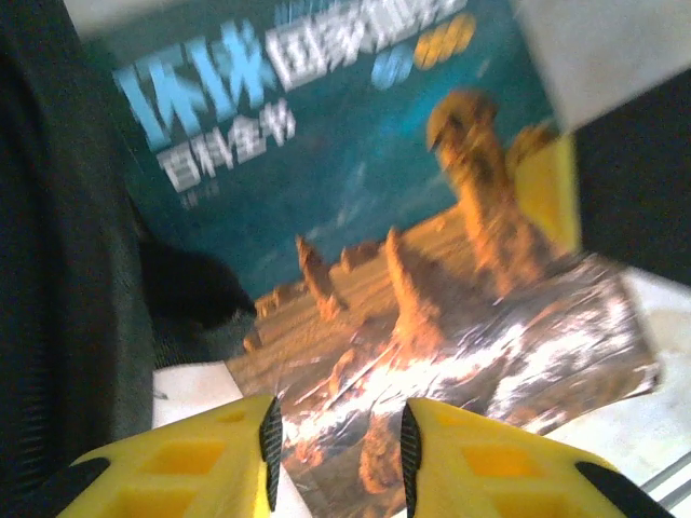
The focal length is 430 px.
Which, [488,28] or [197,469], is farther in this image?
[488,28]

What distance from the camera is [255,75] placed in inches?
6.14

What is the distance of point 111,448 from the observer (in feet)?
0.22

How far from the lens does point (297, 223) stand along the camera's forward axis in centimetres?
16.6

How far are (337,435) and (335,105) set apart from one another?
0.14m

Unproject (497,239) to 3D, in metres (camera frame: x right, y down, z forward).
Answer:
(0.067, -0.010, 0.179)

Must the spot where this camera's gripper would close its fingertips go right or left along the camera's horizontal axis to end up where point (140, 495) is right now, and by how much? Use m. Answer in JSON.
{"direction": "left", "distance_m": 0.028}

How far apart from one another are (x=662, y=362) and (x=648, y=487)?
7.2 cm

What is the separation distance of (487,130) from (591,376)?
13.0 centimetres

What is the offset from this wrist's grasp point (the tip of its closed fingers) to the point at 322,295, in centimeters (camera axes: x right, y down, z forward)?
(-0.7, -2.1, 7.8)

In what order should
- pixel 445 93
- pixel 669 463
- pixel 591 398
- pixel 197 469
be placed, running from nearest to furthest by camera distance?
pixel 197 469
pixel 445 93
pixel 591 398
pixel 669 463

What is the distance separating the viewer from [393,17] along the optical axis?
16.4cm

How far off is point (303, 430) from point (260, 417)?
111mm

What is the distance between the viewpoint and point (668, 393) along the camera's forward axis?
230 millimetres

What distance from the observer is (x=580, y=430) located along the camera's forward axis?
0.22 m

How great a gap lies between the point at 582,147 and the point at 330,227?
89 millimetres

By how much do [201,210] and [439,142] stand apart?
9.8 cm

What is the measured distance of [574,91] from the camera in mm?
199

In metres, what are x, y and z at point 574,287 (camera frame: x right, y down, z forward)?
(0.109, 0.012, 0.195)

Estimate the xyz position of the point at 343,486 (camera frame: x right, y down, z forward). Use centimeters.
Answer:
(0.2, 9.7, 18.2)

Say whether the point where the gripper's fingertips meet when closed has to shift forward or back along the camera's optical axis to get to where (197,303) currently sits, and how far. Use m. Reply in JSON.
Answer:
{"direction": "forward", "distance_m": 0.066}

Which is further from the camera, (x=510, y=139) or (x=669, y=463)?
(x=669, y=463)

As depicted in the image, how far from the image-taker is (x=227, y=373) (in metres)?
0.17

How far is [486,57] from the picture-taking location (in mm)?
174

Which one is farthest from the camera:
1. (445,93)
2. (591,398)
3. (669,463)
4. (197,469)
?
(669,463)

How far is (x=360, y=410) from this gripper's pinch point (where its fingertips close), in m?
0.10

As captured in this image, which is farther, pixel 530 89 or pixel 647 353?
pixel 647 353
